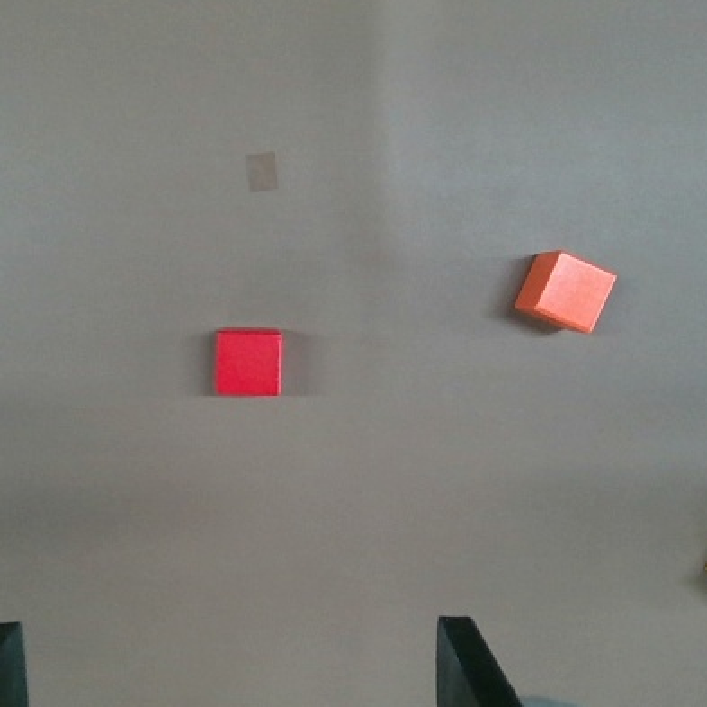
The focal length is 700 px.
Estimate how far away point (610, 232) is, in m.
0.569
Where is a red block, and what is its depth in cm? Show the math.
Position in the image: (247, 353)
Edge pixels: (249, 330), (249, 394)
Apparent size = 394 - 330 = 64 px
Real size: about 4.9 cm
Distance = focal length * real size / apparent size = 700 * 4.9 / 64 = 53.6 cm
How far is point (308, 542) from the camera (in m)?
0.598
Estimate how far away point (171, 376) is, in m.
0.578
